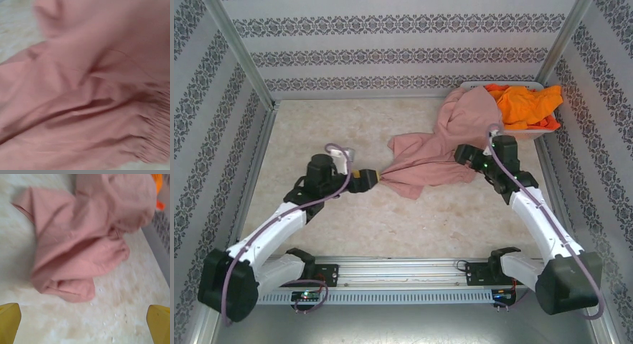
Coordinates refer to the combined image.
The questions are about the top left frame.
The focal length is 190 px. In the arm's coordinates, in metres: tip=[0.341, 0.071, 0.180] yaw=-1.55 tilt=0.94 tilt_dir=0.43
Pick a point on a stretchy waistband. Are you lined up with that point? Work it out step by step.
Stretchy waistband: at (164, 123)
Where the gripper would land if it went straight down: (142, 154)
Error right in the picture ≈ 0.028 m
Error up in the picture ≈ 0.032 m
Picture right, in the arm's axes = (cos(yaw), sin(yaw)) = (cos(-1.55), sin(-1.55)) = (0.021, -1.000)
Picture up, in the arm's axes = (-sin(yaw), cos(yaw)) = (1.000, 0.021)
Move = error right × picture right + error up × picture up = 0.028 × (0.021, -1.000) + 0.032 × (1.000, 0.021) = (0.033, -0.027) m
Target = tip + move = (0.341, 0.071) + (0.033, -0.027) = (0.374, 0.044) m
Length of the move = √(0.033² + (-0.027)²) = 0.043 m
Lined up (within 0.02 m)? 0.043 ≥ 0.02, so no
